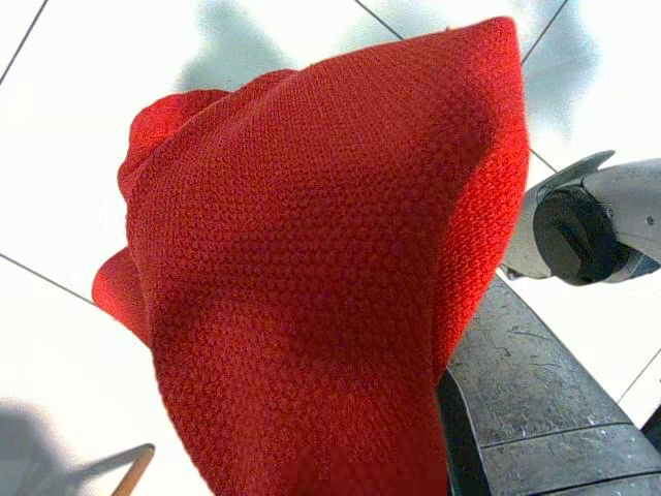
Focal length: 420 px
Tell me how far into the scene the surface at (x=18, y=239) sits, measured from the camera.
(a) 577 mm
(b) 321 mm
(a)
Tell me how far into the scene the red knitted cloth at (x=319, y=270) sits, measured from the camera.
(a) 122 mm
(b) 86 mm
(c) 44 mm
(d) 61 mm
(d)
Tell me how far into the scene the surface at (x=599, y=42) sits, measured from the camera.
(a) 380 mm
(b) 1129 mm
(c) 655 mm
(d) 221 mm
(c)
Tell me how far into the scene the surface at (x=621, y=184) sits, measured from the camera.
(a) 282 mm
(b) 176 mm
(a)
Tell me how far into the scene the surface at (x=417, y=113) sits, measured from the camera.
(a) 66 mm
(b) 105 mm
(a)
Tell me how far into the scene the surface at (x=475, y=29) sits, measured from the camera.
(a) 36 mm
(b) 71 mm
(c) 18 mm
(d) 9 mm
(b)
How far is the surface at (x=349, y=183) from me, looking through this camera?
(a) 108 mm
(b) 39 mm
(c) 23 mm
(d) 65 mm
(d)
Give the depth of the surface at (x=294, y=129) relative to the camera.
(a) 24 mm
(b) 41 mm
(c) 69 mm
(c)
